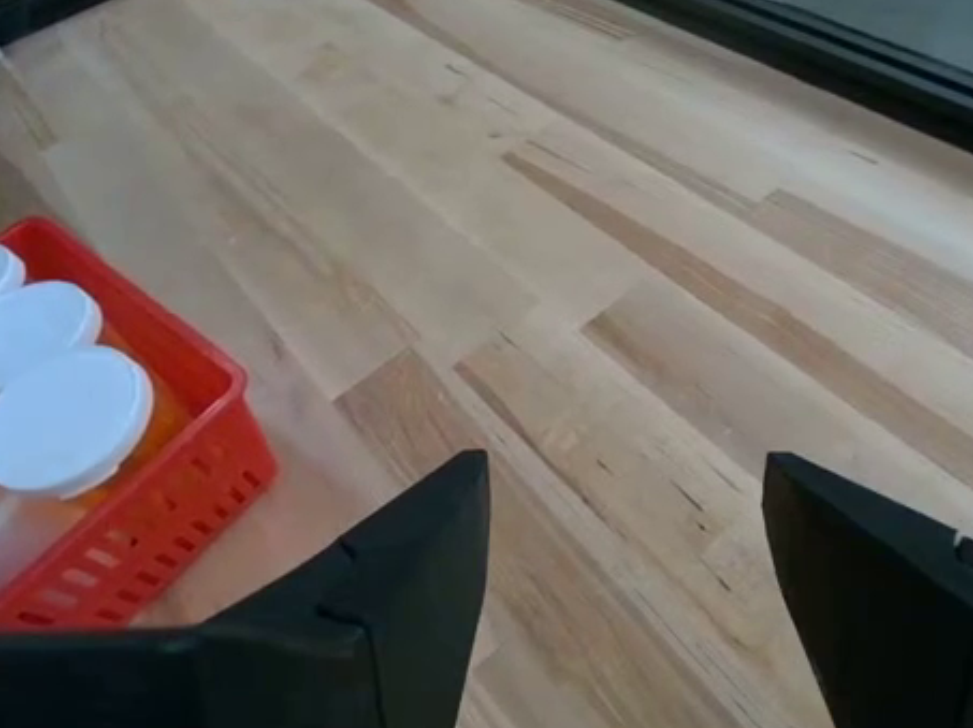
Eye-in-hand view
### how much to move the arm left or right and up or down so it lines up with the basket at (125, 550)
I need it in centimetres. Digits only. Use signs: + is left and up.
(14.1, -6.8)

### Is 50 centimetres more than the distance from the fingertips to the white cap at (39, 321)? Answer yes or no.
Yes

### How far forward, along the gripper's axis, is the basket at (125, 550) from the tips of the jaws in centimetres? Digits only.
7.4

